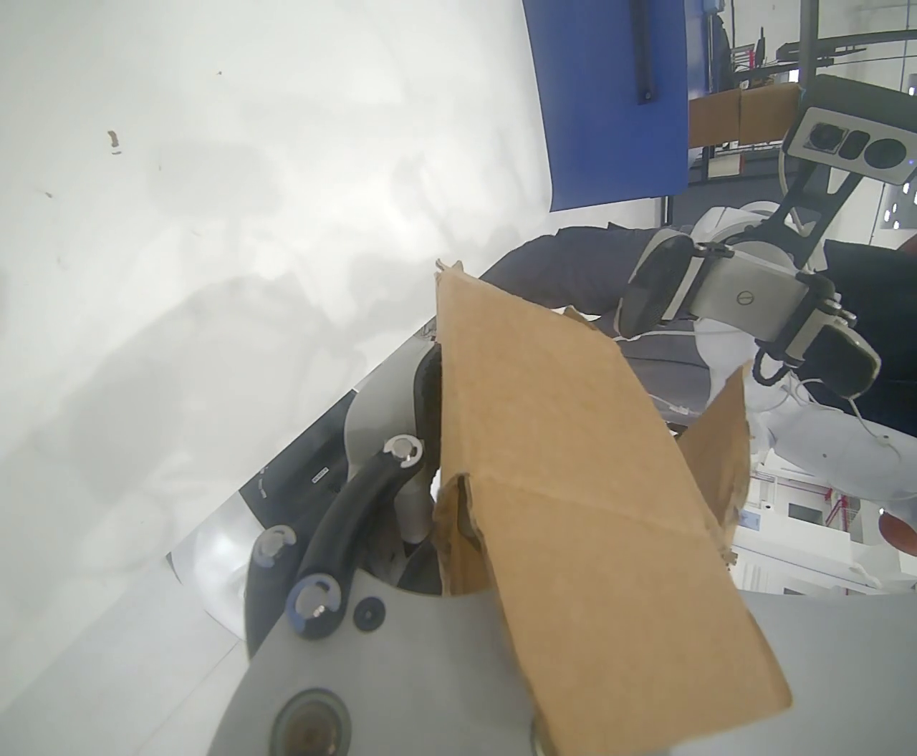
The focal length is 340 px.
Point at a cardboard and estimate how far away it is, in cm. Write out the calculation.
Position in the image: (746, 117)
Edge pixels: (741, 89), (748, 143)
Apparent size = √((748 − 741)² + (143 − 89)²) = 54 px
True size ≈ 8.8 cm
Distance from the camera = focal length × true size ÷ apparent size = 340 × 8.8 ÷ 54 = 55.4 cm
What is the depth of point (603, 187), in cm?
54.2
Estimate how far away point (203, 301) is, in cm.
21.0
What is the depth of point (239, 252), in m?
0.222
